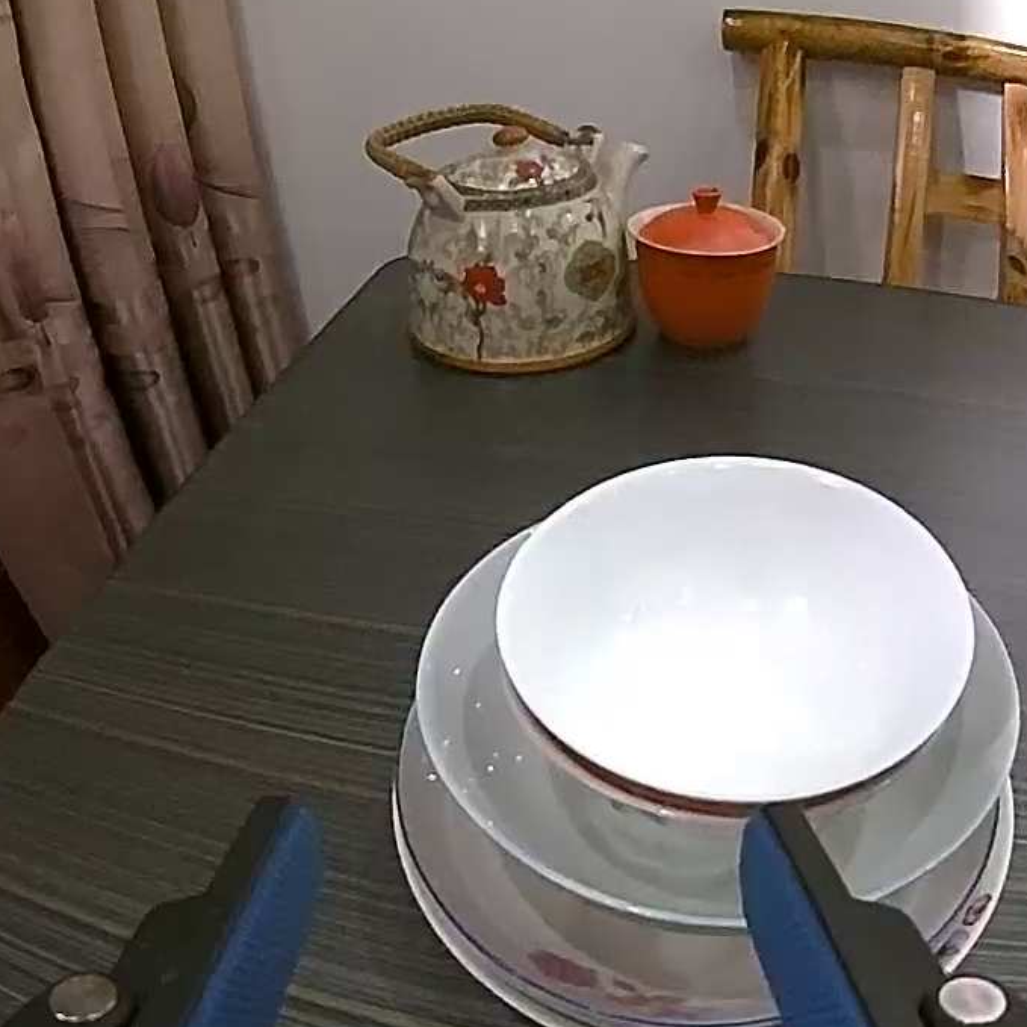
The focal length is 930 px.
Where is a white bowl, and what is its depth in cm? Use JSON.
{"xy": [729, 649], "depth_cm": 22.2}
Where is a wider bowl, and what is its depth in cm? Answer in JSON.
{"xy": [986, 732], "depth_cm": 20.0}
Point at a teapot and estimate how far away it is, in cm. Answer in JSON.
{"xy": [521, 254], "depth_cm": 47.0}
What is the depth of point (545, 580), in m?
0.232
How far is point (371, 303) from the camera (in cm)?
59.5
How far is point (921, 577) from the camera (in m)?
0.214
